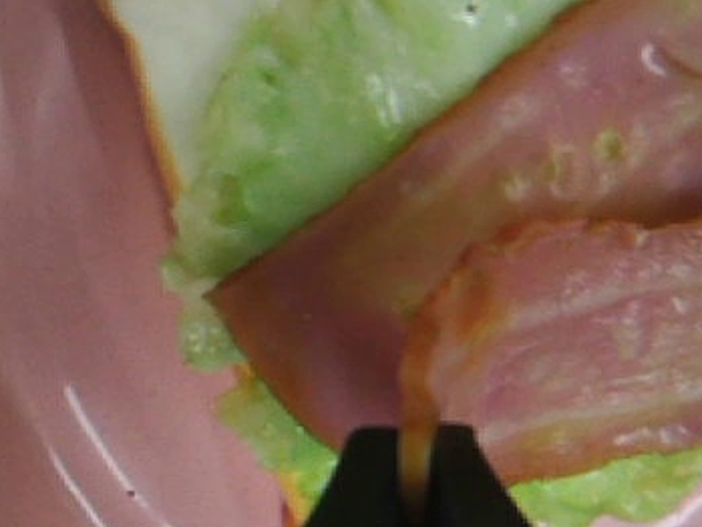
which nearer the lettuce seen at x=367, y=61 vs the surface at x=507, y=503 = the surface at x=507, y=503
the shorter bacon strip seen at x=650, y=330 z-depth = 155 millimeters
spatial distance the longer bacon strip seen at x=610, y=101 to the shorter bacon strip seen at x=650, y=330 = 37 millimeters
the longer bacon strip seen at x=610, y=101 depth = 156 millimeters
camera-to-surface at x=254, y=25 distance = 144 millimeters
